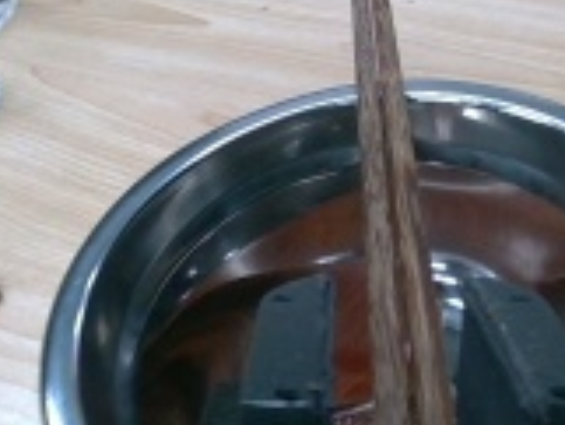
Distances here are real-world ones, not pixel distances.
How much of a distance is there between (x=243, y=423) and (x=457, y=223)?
0.425 feet

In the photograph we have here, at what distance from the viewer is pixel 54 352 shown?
0.152 m

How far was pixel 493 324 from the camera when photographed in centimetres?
8.8

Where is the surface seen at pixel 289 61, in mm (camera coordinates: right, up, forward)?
(3, 57, 301)

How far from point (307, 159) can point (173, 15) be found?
16.8cm

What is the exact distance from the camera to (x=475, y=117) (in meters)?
0.186

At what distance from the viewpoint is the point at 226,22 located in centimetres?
33.0

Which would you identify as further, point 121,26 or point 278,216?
point 121,26

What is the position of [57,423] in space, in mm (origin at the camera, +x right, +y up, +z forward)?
(-41, -39, 141)

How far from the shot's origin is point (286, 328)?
0.293ft

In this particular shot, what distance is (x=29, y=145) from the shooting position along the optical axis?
29.3cm

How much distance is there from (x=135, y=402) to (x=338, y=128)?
8.4cm

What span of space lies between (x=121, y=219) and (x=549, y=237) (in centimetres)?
10.0

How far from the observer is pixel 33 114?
12.12 inches

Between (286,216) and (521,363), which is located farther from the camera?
(286,216)

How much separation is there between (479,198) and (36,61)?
219 millimetres

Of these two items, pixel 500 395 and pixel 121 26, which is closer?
pixel 500 395

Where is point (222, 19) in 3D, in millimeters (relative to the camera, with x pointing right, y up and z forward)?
(-24, 80, 332)

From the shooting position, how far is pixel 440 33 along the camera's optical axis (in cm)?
29.6

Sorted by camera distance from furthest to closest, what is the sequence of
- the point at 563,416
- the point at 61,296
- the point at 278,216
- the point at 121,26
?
the point at 121,26
the point at 278,216
the point at 61,296
the point at 563,416

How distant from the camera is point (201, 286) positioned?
19.1 centimetres

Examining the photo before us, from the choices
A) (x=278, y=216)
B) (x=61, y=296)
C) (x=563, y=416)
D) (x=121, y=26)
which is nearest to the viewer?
(x=563, y=416)

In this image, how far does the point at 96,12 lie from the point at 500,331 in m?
0.308
